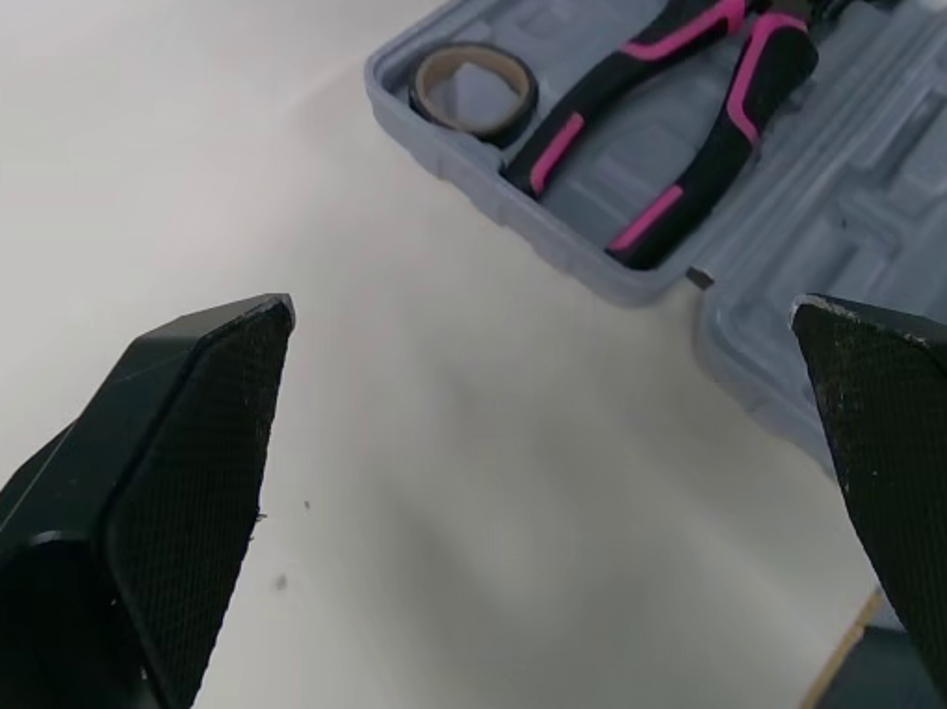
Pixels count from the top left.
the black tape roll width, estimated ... 4 cm
